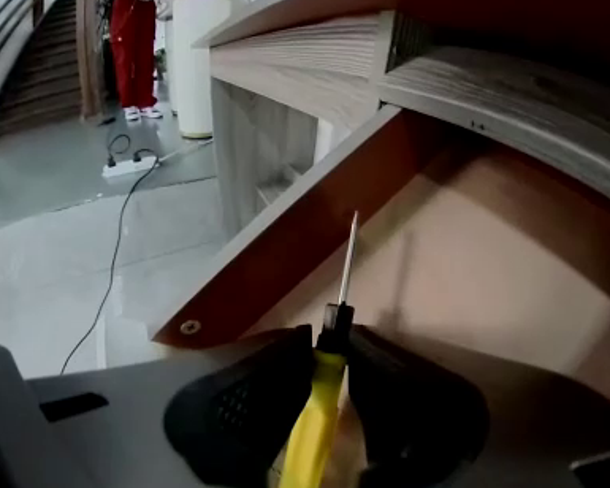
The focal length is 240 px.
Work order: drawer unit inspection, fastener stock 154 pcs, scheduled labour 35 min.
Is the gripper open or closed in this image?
The gripper is closed around a screwdriver.
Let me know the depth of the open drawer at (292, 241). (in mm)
about 128 millimetres
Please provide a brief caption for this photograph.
Gripper holding a yellow-handled screwdriver
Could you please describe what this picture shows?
A gripper holds a screwdriver with a yellow handle over an open wooden drawer, while a power strip and a person in red trousers are visible in the background.
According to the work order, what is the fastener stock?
154 pcs
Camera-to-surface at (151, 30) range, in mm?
about 1288 millimetres
